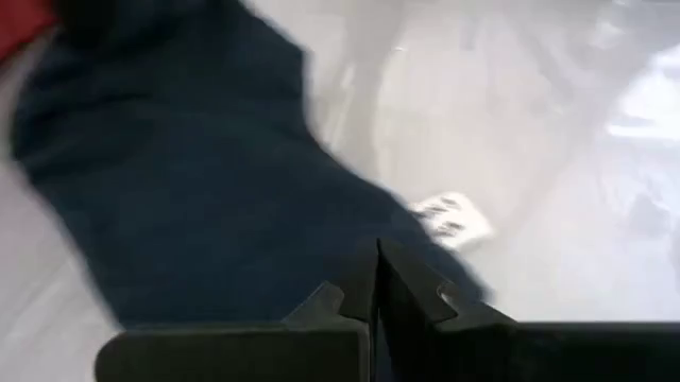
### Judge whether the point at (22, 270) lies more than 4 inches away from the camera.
Yes

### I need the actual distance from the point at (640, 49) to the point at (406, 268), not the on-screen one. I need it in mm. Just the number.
374

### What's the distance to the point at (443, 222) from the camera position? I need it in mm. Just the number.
220

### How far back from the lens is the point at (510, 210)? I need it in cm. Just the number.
22.4

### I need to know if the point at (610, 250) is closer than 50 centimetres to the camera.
Yes

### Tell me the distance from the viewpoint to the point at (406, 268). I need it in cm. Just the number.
8.1

